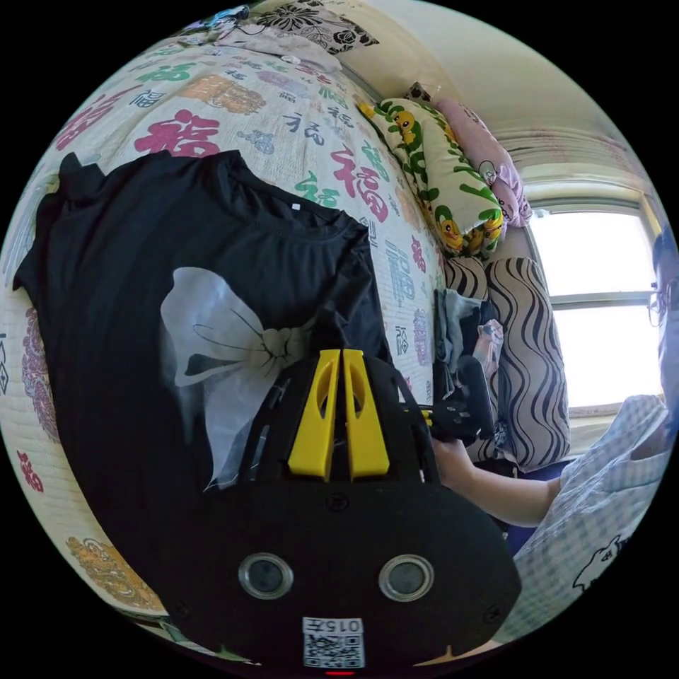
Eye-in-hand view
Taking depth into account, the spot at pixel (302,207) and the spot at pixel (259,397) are 23.7 centimeters apart.
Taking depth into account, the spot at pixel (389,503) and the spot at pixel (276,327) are 18.4 centimeters apart.
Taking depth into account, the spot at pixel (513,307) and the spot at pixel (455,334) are 39.7 centimeters apart.
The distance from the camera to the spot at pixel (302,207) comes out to 22.2 centimeters.
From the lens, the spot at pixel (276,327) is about 19.7 centimeters away.
